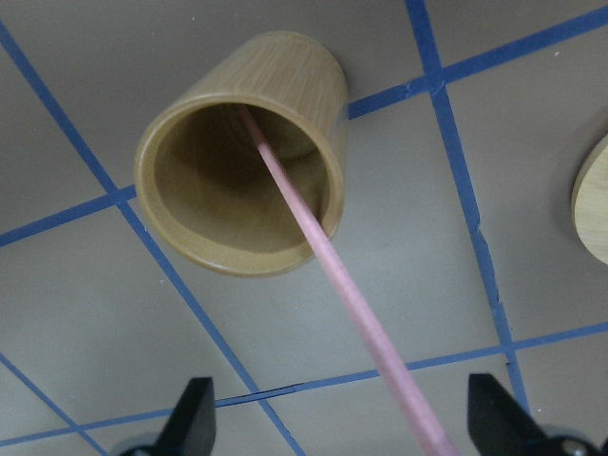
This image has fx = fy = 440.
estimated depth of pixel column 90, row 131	30.1cm.
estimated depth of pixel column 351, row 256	33.2cm.
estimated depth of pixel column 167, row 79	27.6cm.
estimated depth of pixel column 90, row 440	51.2cm.
